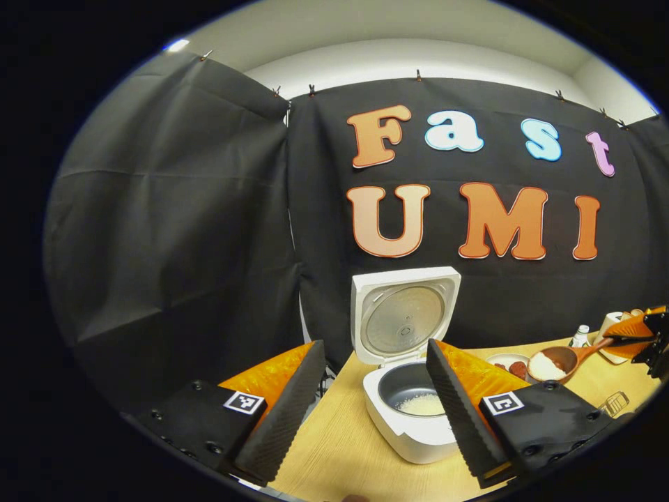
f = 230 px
Guess how far the grey pot @ (x=417, y=400) is from the lens.
1. 70.3 cm
2. 38.2 cm
3. 238.1 cm
4. 129.3 cm
2. 38.2 cm

Judge whether the surface at (x=371, y=362) lies more than 20 cm away from the camera.
1. Yes
2. No
1. Yes

Estimate the distance between the camera and the surface at (x=259, y=406).
1. 3.2 cm
2. 6.5 cm
3. 4.5 cm
2. 6.5 cm

Find the depth of the surface at (x=519, y=266).
1. 38.5 cm
2. 61.9 cm
3. 23.9 cm
4. 14.8 cm
2. 61.9 cm

